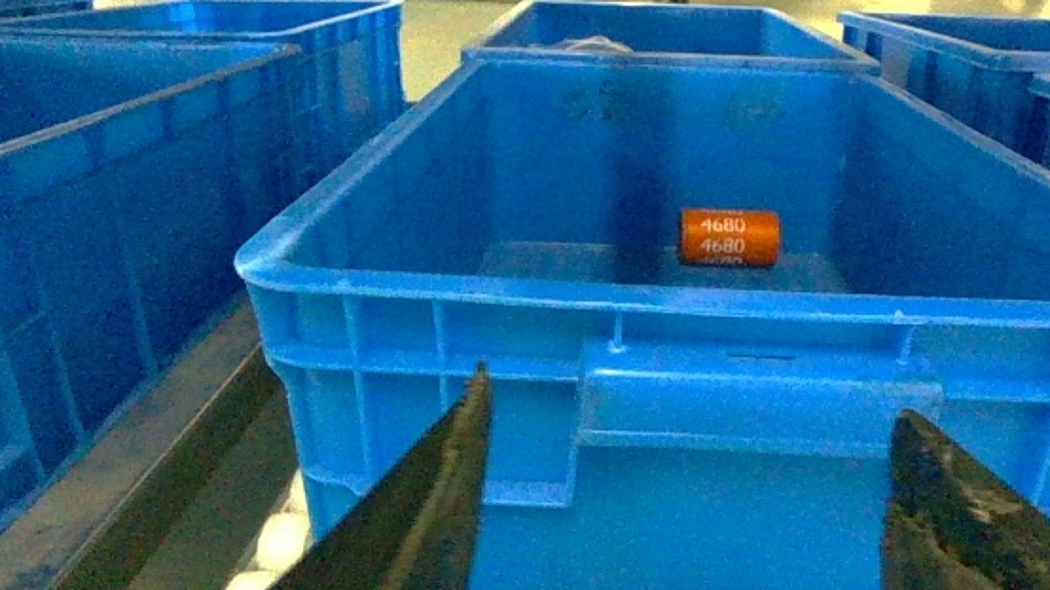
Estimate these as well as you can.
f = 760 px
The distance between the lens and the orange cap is 59.4cm.
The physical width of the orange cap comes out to 4.5cm.
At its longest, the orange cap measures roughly 8.1cm.
